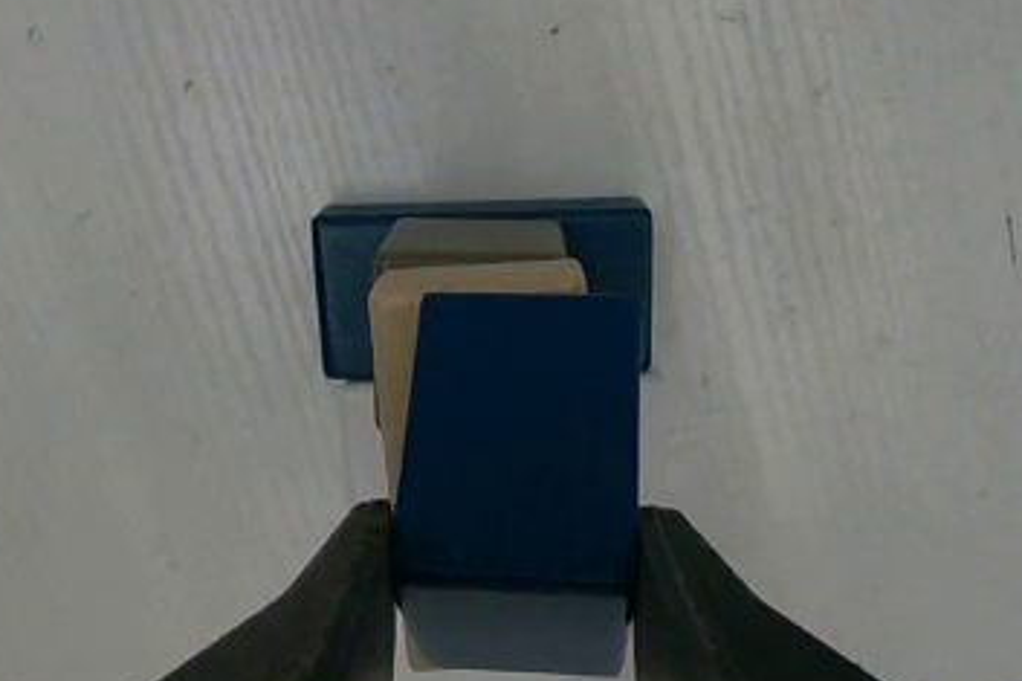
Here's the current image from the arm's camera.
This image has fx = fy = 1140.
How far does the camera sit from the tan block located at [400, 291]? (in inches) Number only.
6.2
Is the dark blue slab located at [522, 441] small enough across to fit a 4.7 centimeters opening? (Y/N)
Y.
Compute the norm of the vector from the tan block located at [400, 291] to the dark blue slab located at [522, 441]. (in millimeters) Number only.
30
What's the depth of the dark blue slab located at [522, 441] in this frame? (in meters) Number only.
0.143
